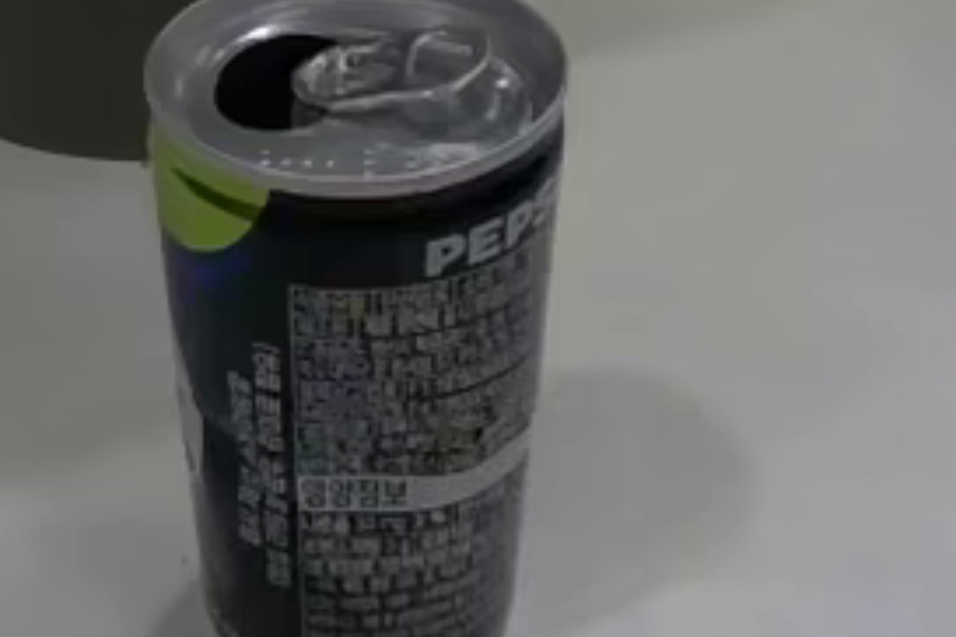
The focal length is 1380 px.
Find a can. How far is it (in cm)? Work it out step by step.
Position in the image: (358, 337)
Edge pixels: (173, 334), (544, 334)
Apparent size = 544 - 173 = 371 px
Actual size ~ 4.9 cm
Distance = focal length * actual size / apparent size = 1380 * 4.9 / 371 = 18.2 cm
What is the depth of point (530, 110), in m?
0.163
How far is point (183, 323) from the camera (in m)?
0.182
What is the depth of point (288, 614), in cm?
20.6
